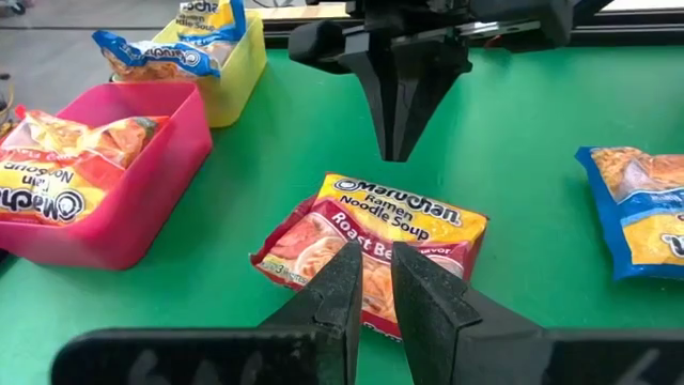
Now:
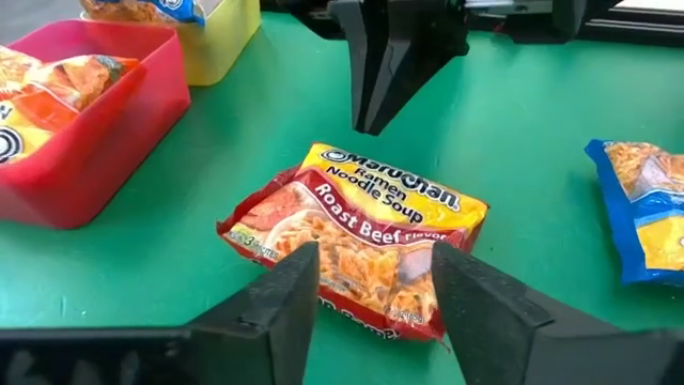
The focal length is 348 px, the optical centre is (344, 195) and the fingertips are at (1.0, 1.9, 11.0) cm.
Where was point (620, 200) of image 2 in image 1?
[608, 203]
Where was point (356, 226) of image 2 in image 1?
[370, 247]
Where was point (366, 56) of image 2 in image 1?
[380, 95]
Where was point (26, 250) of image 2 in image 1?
[88, 292]
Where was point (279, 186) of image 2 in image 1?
[300, 217]
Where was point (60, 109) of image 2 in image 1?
[110, 169]
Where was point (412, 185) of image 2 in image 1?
[416, 206]
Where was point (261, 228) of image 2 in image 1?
[288, 257]
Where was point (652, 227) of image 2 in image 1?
[636, 225]
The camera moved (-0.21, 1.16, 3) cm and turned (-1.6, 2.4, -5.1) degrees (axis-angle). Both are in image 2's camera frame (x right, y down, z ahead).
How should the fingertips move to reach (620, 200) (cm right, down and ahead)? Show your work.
Match in image 1: (608, 203)
Lens distortion: small
With the camera's turn undone = (608, 203) rotated by (1.6, -2.4, 5.1) degrees = (584, 215)
Shift in x = 584 − 620 = -36 px
Pixels from centre = 584 − 344 = 240 px
Depth = (focal length × move right − pixels from centre × move ahead) / shift = (348 × (-0.21) − 240 × 3) / (-36) = (-73.08 − 720) / (-36) = -793.08 / (-36) = 22.0 cm
Right of the camera ≈ 17.7 cm
Down from the camera ≈ 0.3 cm
From the fingertips = (right, down, depth) − fingertips = (17.7, 0.3, 22.0) − (1.0, 1.9, 11.0) = (16.7, -1.6, 11.0) cm
If I closed now, would that point be between the fingertips? no
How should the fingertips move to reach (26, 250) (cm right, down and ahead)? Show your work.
Match in image 1: (88, 292)
Lens distortion: small
With the camera's turn undone = (88, 292) rotated by (1.6, -2.4, 5.1) degrees = (59, 260)
Shift in x = 59 − 26 = 33 px
Pixels from centre = 59 − 344 = -285 px
Depth = (focal length × move right − pixels from centre × move ahead) / shift = (348 × (-0.21) − (-285) × 3) / 33 = (-73.08 − (-855)) / 33 = 781.92 / 33 = 23.7 cm
Right of the camera ≈ -22.1 cm
Down from the camera ≈ 3.8 cm
From the fingertips = (right, down, depth) − fingertips = (-22.1, 3.8, 23.7) − (1.0, 1.9, 11.0) = (-23.1, 1.9, 12.7) cm
If I closed now, would that point be between the fingertips? no
